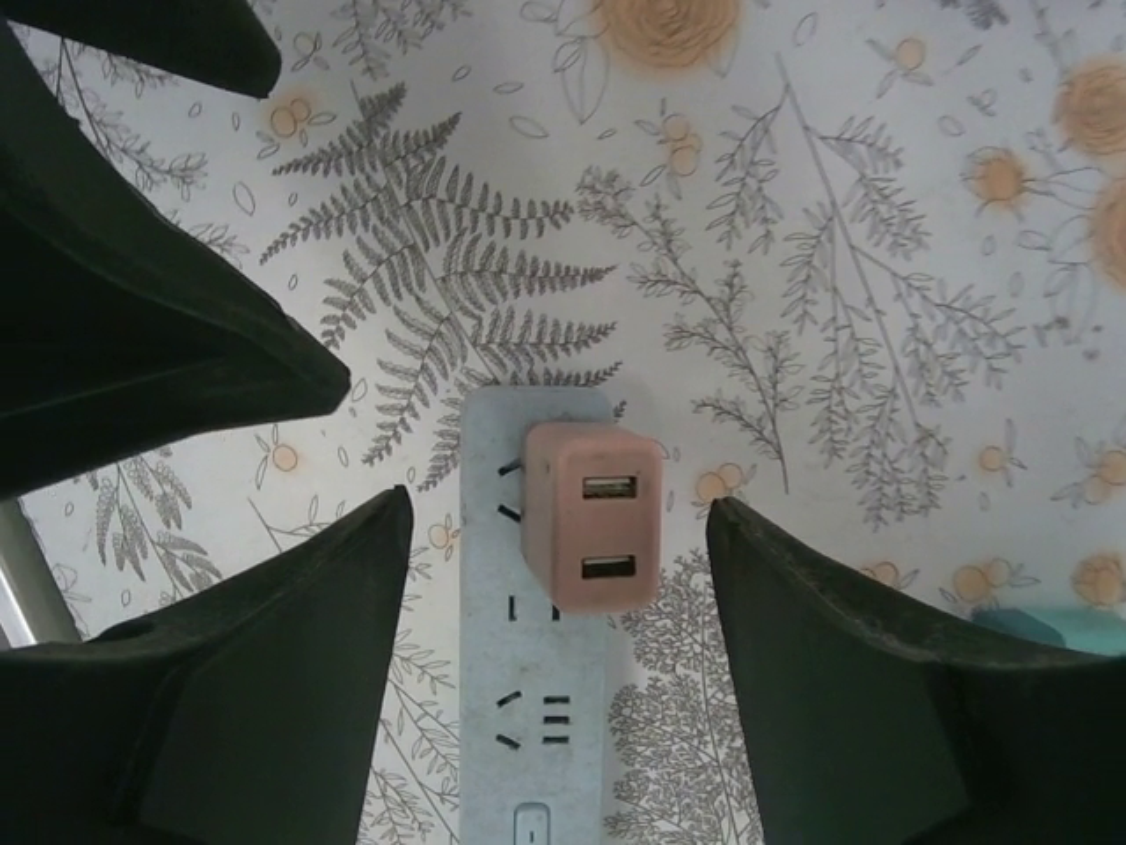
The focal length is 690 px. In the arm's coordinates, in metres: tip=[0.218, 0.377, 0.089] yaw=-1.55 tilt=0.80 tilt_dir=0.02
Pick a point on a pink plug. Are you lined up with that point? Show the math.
Pink plug: pixel (595, 536)
Where the gripper would land if it went straight down: (558, 506)
Offset right in the picture ≈ 0.008 m
Offset up in the picture ≈ -0.006 m
Picture right, in the arm's axes = (cos(yaw), sin(yaw)) = (cos(-1.55), sin(-1.55)) = (0.021, -1.000)
Picture up, in the arm's axes = (-sin(yaw), cos(yaw)) = (1.000, 0.021)
Move = offset right · picture right + offset up · picture up = 0.008 · (0.021, -1.000) + (-0.006) · (1.000, 0.021) = (-0.006, -0.008) m
Goal = tip + move = (0.218, 0.377) + (-0.006, -0.008) = (0.212, 0.369) m
Length of the move = √((-0.006)² + (-0.008)²) = 0.010 m
Lined up (within 0.02 m)? 0.010 < 0.02, so yes
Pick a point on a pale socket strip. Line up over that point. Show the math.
Pale socket strip: pixel (530, 740)
Where the gripper would land if it went straight down: (558, 506)
Offset right in the picture ≈ -0.009 m
Offset up in the picture ≈ -0.082 m
Picture right, in the arm's axes = (cos(yaw), sin(yaw)) = (cos(-1.55), sin(-1.55)) = (0.021, -1.000)
Picture up, in the arm's axes = (-sin(yaw), cos(yaw)) = (1.000, 0.021)
Move = offset right · picture right + offset up · picture up = -0.009 · (0.021, -1.000) + (-0.082) · (1.000, 0.021) = (-0.082, 0.007) m
Goal = tip + move = (0.218, 0.377) + (-0.082, 0.007) = (0.136, 0.384) m
Length of the move = √((-0.082)² + 0.007²) = 0.082 m
Already lined up (within 0.02 m)? 0.082 ≥ 0.02, so no
